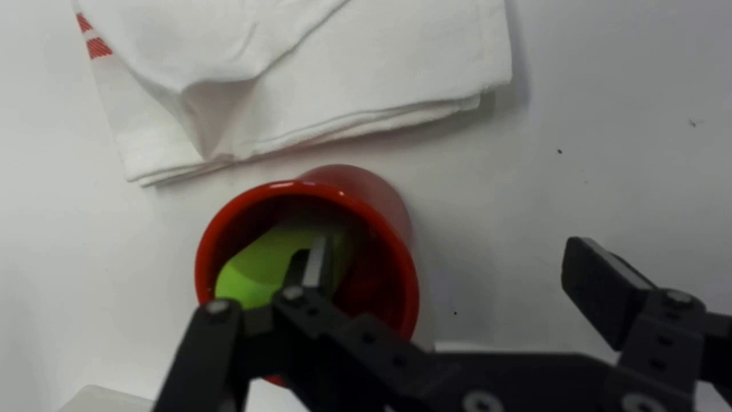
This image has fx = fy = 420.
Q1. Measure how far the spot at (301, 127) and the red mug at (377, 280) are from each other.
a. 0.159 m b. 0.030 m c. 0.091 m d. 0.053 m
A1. c.

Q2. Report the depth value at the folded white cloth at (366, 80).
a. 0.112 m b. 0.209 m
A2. b.

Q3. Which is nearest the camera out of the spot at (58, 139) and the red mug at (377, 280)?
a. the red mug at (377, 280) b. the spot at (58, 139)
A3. a.

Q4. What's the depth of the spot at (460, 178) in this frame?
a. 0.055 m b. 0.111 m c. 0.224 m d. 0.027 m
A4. c.

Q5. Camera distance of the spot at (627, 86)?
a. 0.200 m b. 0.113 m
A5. a.

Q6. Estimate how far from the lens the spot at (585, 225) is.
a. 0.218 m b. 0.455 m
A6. a.

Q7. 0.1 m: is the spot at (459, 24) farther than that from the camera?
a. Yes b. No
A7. a.

